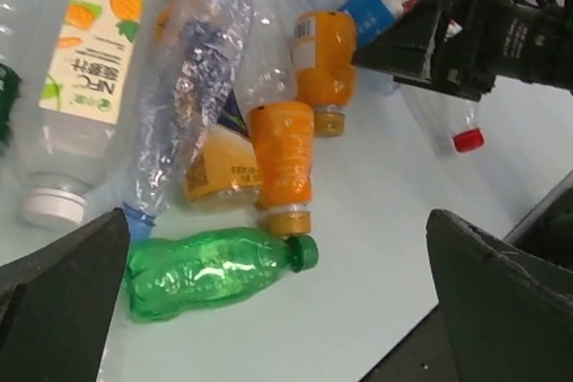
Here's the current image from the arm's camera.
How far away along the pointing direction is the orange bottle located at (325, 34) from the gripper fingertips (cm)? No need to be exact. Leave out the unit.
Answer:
33
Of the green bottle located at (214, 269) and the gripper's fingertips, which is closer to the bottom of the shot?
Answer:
the green bottle located at (214, 269)
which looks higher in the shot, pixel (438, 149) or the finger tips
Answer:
pixel (438, 149)
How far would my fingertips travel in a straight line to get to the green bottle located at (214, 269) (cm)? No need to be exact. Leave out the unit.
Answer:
25
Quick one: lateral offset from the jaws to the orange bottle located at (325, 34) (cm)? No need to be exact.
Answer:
4 to the right
